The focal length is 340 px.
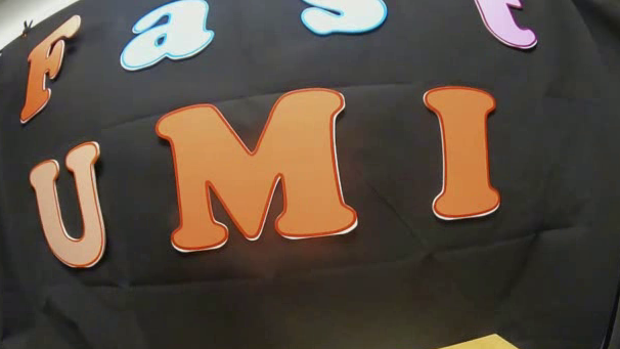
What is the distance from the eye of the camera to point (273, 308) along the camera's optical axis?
60.5 centimetres

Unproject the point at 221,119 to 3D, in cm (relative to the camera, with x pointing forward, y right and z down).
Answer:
(58.8, -16.2, -12.1)

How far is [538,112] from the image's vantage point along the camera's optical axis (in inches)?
23.54

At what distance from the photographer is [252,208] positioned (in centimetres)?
58.9

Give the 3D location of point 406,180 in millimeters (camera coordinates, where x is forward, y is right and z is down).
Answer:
(592, 179, 9)

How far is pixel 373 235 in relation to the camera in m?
0.596

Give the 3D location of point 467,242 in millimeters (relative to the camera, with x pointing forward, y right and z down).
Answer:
(601, 321, 145)

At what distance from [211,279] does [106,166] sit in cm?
35.4

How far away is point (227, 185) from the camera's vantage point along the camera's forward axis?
58.9 centimetres

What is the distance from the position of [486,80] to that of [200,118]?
1.883 feet

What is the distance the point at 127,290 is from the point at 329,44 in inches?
28.10

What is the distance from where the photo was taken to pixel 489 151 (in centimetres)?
59.7

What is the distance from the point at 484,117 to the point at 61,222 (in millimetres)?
953

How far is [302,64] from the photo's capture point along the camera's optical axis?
59.0 cm

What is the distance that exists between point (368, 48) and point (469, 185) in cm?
36.1

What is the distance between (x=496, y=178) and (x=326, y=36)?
0.465m

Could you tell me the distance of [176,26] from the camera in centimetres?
60.6

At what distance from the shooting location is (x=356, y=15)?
596 millimetres
